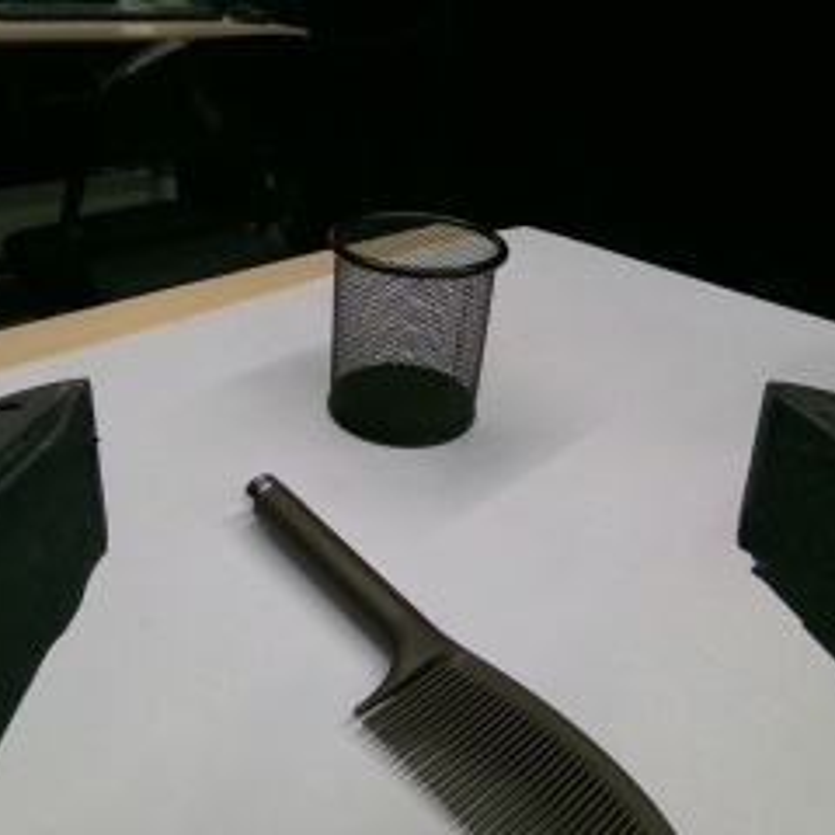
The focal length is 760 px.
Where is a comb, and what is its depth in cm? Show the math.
Position in the image: (509, 739)
Endpoints: (385, 750), (467, 651)
Size in pixels = √((467 - 385)² + (750 - 651)²) = 129 px
Real size ≈ 4.3 cm
Depth = focal length × real size / size in pixels = 760 × 4.3 / 129 = 25.3 cm
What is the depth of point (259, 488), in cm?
32.5
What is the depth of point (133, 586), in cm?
29.9
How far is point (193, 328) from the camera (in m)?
0.504
